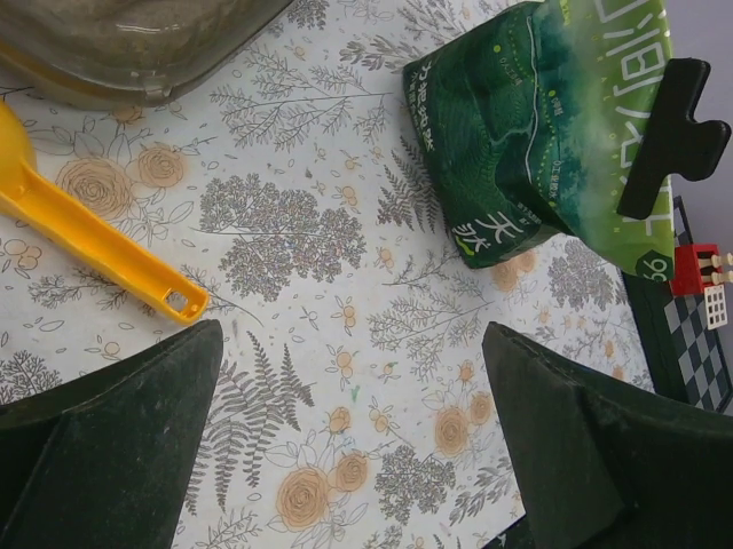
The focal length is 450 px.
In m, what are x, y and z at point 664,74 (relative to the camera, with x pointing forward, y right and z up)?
(0.279, 0.194, 0.128)

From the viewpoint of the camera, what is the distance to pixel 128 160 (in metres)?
0.273

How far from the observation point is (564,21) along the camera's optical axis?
299mm

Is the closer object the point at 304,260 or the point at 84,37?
the point at 84,37

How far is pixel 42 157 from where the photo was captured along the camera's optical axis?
248mm

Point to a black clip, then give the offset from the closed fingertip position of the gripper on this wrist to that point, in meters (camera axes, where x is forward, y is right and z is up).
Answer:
(669, 132), offset (0.134, 0.201, 0.112)

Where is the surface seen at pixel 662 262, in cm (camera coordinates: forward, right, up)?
(30.8, 21.2, 1.1)

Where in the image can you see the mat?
[355, 436]

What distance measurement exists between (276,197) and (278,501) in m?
0.210

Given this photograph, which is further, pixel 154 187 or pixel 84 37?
pixel 154 187

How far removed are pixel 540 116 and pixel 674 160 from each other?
9.0 centimetres

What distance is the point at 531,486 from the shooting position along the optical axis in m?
0.110

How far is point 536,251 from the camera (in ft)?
1.638

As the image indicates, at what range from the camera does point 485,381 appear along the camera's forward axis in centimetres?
42.5

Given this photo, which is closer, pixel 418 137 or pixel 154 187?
pixel 154 187

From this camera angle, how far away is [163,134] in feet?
0.939

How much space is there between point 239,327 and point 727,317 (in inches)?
28.40

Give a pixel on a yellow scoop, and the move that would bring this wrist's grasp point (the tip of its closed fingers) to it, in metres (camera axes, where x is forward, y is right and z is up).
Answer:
(103, 246), offset (0.096, -0.139, 0.036)

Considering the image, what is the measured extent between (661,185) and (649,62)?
0.079 meters

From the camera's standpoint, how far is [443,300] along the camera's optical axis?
1.337 feet
